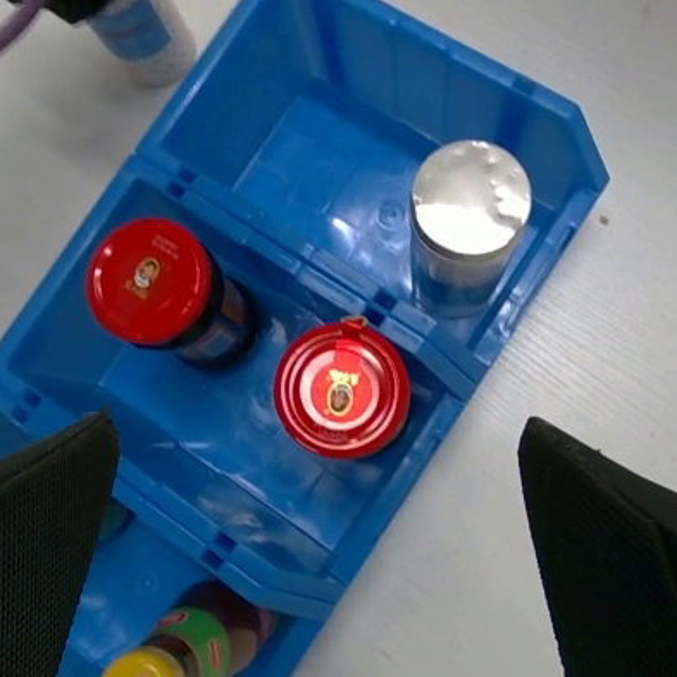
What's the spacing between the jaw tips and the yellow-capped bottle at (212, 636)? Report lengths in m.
0.207

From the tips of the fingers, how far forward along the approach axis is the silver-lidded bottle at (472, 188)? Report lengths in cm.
18.0

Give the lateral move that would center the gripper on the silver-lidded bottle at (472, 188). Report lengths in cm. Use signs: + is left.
-6.5

